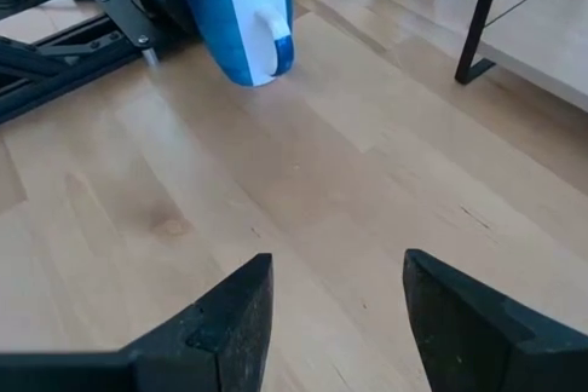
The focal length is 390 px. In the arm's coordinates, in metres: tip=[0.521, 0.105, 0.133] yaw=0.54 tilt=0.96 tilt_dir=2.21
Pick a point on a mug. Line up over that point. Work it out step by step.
Mug: at (243, 15)
Going straight down, the gripper lands at: (353, 374)
Error right in the picture ≈ -0.060 m
Error up in the picture ≈ 0.230 m
Picture right, in the arm's axes = (cos(yaw), sin(yaw)) = (cos(0.54), sin(0.54)) = (0.858, 0.514)
Picture up, in the arm's axes = (-sin(yaw), cos(yaw)) = (-0.514, 0.858)
Move = error right · picture right + error up · picture up = -0.060 · (0.858, 0.514) + 0.230 · (-0.514, 0.858) = (-0.170, 0.167) m
New position = tip + move = (0.521, 0.105) + (-0.170, 0.167) = (0.351, 0.272) m
Distance to move = √((-0.170)² + 0.167²) = 0.238 m
Lined up to begin with (within 0.02 m)? 0.238 ≥ 0.02, so no
